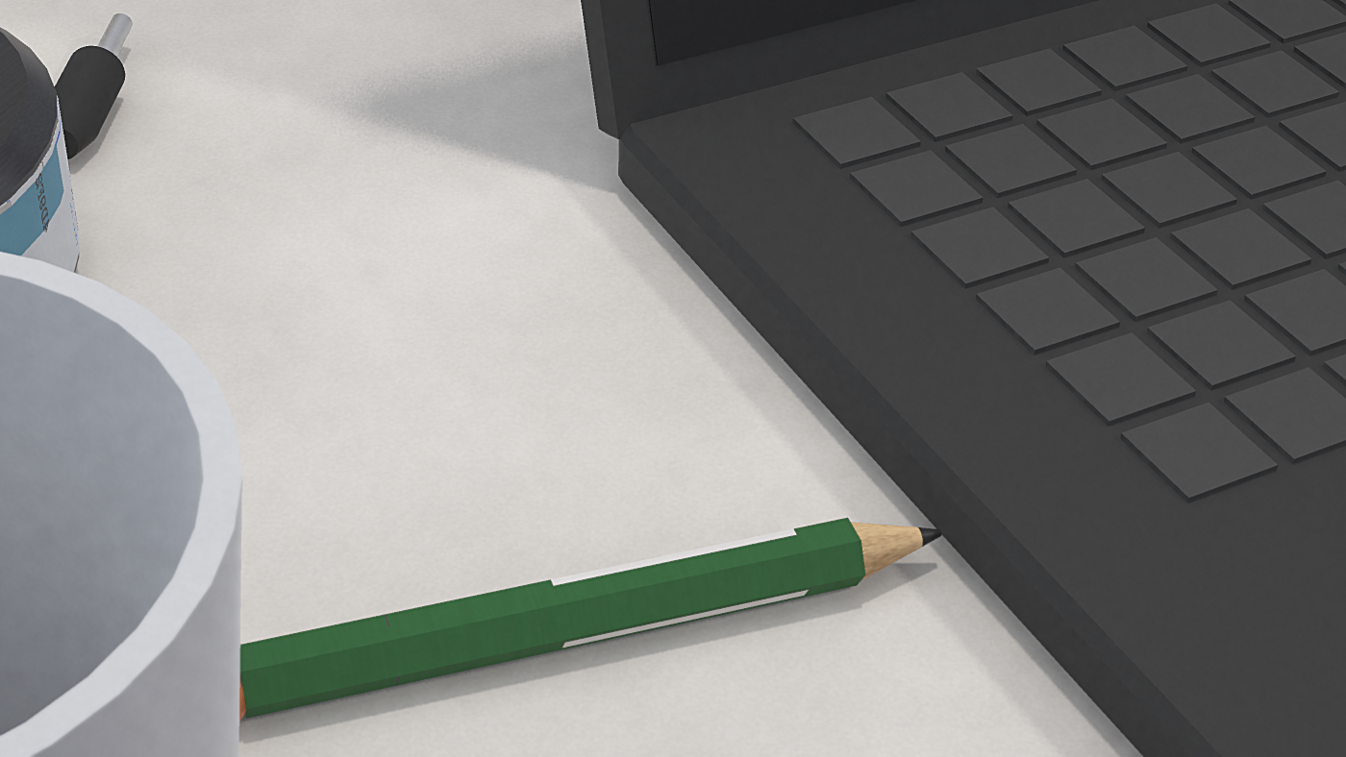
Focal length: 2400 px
I'd like the distance from the camera to the plug located at (91, 85).
(A) 6.2 cm
(B) 11.7 cm
(C) 22.3 cm
(D) 42.4 cm
=> (D)
How far back from the lens is the pencil located at (564, 613)?
(A) 32.4 cm
(B) 7.0 cm
(C) 15.1 cm
=> (A)
Say whether point (1181, 464) sits closer to the lens than point (83, 345) does.
(A) Yes
(B) No
=> (B)
Let me know whether point (1222, 451) is farther from the camera than 50 cm.
(A) No
(B) Yes
=> (A)
